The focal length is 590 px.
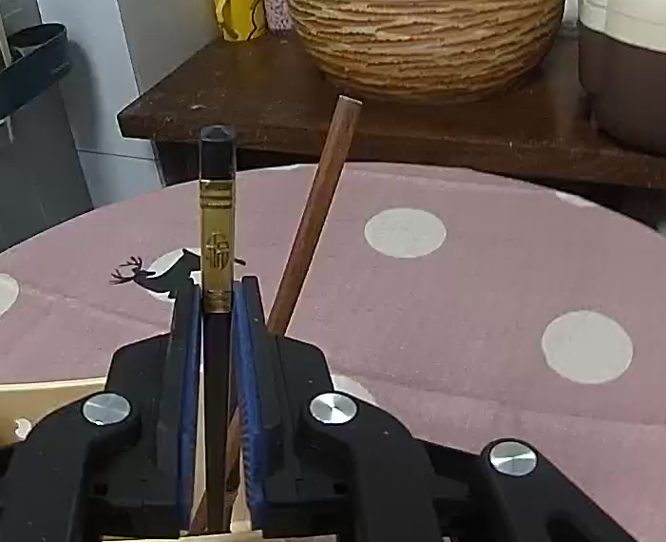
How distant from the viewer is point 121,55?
757 millimetres

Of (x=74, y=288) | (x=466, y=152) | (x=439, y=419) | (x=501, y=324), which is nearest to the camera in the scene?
(x=439, y=419)

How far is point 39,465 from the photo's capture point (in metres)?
0.067

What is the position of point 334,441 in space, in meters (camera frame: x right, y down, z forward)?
(0.001, 0.024, 0.082)

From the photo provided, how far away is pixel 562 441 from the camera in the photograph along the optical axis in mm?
339

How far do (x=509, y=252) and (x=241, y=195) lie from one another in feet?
0.858

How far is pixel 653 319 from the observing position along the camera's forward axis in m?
0.403

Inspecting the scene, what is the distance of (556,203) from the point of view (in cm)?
51.7

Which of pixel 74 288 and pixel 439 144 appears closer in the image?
pixel 74 288

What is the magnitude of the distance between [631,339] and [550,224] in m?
0.143

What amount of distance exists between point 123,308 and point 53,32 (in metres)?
0.495

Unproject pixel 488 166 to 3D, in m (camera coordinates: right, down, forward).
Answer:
(0.172, -0.106, 0.619)

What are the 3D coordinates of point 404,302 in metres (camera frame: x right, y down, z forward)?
(0.054, 0.025, 0.445)

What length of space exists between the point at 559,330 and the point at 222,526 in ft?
1.030

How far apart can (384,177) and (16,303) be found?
36.6cm

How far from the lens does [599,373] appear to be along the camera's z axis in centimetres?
37.5

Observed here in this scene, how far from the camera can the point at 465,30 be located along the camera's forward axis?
0.581 m

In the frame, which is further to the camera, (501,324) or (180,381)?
(501,324)

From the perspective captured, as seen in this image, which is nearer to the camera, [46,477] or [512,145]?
[46,477]

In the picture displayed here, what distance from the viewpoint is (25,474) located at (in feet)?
0.215

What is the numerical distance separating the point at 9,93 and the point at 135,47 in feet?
0.686

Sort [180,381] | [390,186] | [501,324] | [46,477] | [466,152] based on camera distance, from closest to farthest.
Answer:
[46,477]
[180,381]
[501,324]
[390,186]
[466,152]

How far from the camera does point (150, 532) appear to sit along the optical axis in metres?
0.072
